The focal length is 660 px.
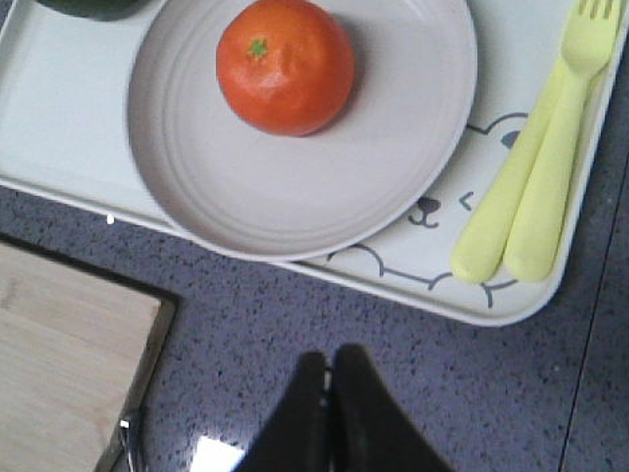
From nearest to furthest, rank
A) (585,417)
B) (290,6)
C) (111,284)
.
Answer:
(585,417), (290,6), (111,284)

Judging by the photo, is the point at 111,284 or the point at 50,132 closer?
the point at 111,284

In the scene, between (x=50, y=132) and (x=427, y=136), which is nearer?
(x=427, y=136)

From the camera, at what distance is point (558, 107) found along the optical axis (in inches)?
12.44

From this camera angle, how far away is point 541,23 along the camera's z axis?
0.34 metres

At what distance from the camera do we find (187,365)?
1.189 feet

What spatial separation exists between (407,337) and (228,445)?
10.8 cm

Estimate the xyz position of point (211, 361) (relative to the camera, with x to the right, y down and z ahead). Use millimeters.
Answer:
(-55, 67, 359)

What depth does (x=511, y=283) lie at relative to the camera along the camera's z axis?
314 millimetres

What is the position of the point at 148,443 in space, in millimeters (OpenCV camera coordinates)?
(-89, 110, 359)

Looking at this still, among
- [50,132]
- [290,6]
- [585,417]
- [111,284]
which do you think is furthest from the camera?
[50,132]

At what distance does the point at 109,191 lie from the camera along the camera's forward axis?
1.307 feet

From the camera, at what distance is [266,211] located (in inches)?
14.34

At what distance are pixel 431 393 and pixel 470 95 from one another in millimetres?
146

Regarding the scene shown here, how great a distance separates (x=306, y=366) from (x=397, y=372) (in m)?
0.23

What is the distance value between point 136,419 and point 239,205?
0.13m

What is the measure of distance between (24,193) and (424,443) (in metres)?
0.39

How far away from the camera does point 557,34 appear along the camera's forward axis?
33.4 cm

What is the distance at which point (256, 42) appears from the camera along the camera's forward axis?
0.32m

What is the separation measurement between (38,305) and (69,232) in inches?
1.88

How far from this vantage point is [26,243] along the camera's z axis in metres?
0.41

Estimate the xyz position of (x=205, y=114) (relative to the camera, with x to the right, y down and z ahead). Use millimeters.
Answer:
(-64, -72, 392)

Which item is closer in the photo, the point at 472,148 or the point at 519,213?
the point at 519,213
